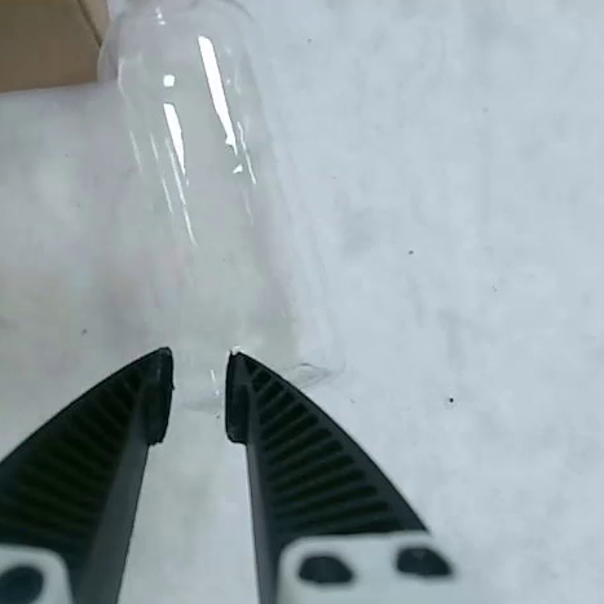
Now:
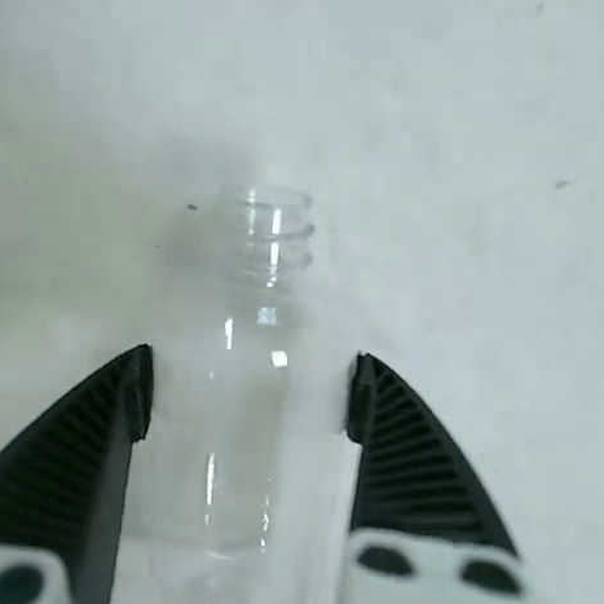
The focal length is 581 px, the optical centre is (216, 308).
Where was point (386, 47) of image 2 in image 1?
out of view
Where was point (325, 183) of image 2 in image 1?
out of view
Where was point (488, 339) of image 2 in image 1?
out of view
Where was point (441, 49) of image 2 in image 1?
out of view
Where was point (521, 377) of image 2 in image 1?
out of view
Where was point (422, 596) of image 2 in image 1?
on the gripper
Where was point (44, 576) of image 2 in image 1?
on the gripper
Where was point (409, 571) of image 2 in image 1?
on the gripper
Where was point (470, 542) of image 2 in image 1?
on the gripper
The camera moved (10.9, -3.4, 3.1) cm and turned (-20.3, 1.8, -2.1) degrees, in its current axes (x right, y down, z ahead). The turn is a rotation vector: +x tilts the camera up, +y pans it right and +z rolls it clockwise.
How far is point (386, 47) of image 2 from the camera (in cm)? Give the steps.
In image 1: out of view, so can't triangulate
Estimated depth ≈ 13.5 cm
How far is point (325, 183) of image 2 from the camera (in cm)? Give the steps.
In image 1: out of view, so can't triangulate
Estimated depth ≈ 14.5 cm
